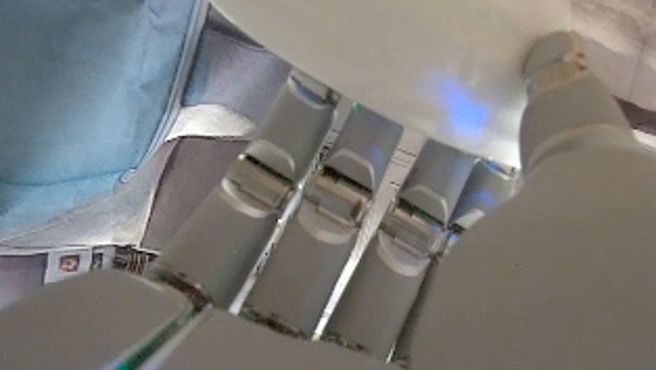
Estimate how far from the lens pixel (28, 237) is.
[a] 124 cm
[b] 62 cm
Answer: b
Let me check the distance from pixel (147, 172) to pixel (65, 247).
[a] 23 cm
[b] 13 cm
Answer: b
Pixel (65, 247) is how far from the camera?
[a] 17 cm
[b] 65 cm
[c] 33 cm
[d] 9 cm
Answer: b
